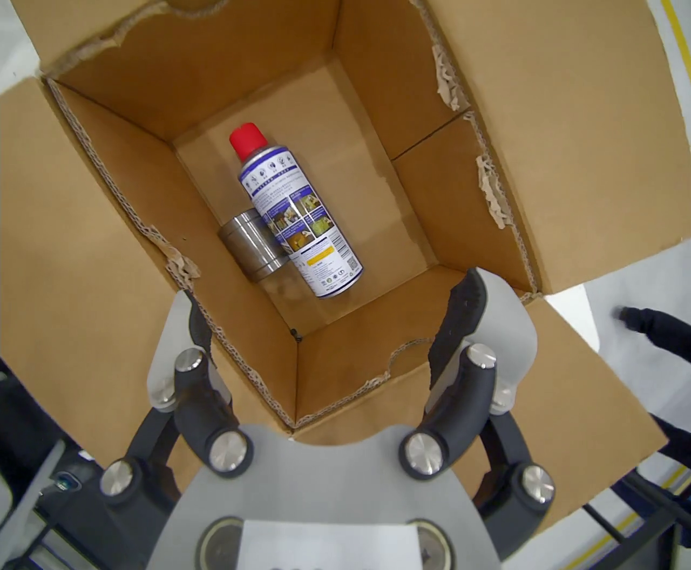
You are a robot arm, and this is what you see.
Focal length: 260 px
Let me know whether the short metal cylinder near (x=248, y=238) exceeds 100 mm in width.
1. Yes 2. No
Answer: 2.
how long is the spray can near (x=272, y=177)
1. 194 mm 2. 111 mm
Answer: 1.
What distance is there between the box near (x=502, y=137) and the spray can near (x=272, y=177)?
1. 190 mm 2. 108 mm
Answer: 1.
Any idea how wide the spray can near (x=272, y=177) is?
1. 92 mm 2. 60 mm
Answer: 2.
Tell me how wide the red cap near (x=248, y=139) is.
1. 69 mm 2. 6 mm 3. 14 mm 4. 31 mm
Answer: 4.
